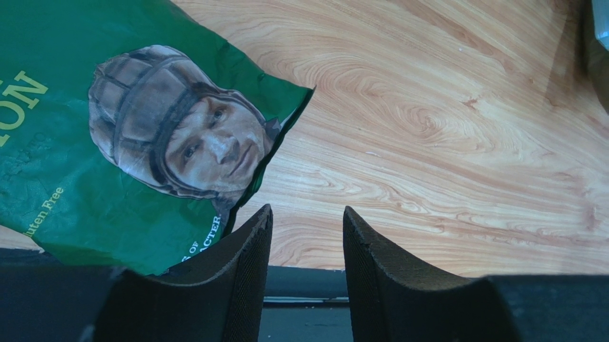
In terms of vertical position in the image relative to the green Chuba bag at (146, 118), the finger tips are further down.
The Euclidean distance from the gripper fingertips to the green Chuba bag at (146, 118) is 9cm.
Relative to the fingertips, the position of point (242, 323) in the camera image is lower.
